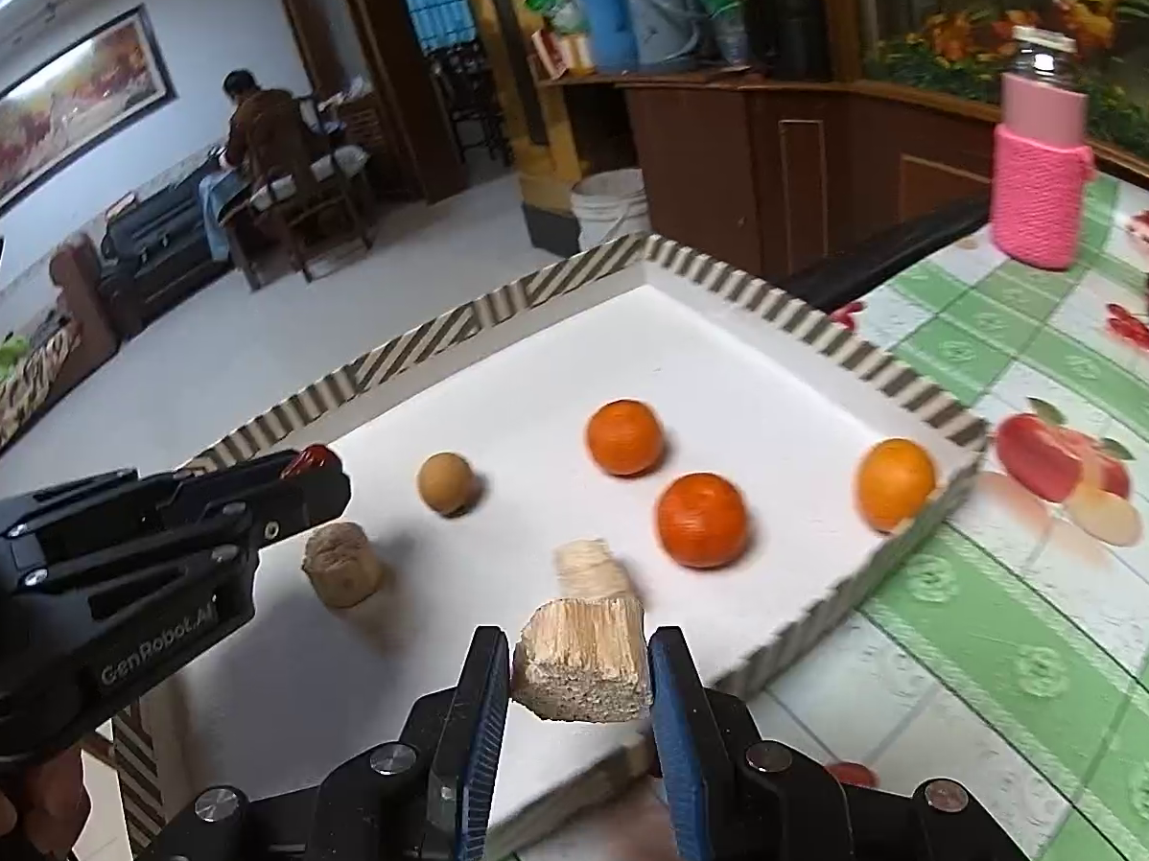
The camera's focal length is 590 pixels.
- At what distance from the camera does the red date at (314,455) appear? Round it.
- About 19 centimeters
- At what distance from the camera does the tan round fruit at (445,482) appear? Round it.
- About 23 centimeters
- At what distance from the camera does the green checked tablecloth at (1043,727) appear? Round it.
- About 14 centimeters
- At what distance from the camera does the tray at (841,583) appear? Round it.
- About 15 centimeters
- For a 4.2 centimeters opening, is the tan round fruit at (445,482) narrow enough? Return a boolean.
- True
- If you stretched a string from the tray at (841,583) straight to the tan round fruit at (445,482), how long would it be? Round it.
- About 15 centimeters
